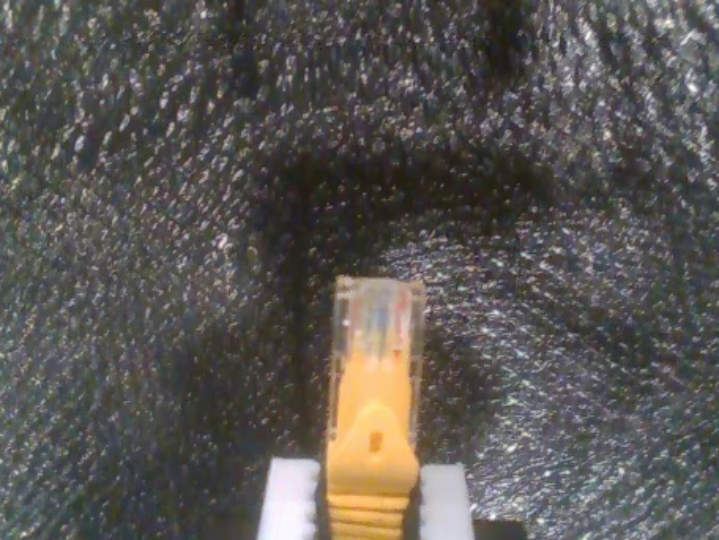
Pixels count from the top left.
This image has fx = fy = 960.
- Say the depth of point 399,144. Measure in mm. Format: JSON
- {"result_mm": 413}
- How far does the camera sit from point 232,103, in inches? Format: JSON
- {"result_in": 16.5}
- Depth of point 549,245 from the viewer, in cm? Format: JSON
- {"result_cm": 40.8}
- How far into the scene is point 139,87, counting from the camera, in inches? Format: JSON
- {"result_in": 16.6}
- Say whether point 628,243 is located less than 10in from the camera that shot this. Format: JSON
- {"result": false}
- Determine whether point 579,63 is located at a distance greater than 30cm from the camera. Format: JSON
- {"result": true}
